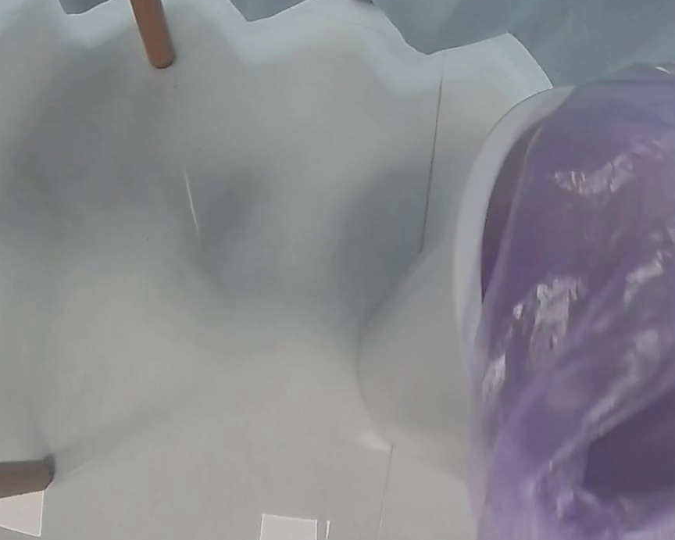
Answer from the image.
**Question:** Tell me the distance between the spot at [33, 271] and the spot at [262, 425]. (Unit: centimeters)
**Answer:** 25

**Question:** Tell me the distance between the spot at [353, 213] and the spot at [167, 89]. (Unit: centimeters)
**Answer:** 23

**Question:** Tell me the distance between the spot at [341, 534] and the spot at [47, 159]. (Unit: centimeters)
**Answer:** 45

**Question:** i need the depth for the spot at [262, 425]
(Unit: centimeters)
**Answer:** 31

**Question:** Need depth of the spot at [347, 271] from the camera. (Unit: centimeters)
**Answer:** 37

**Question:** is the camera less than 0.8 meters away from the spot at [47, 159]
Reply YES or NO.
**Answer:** YES.

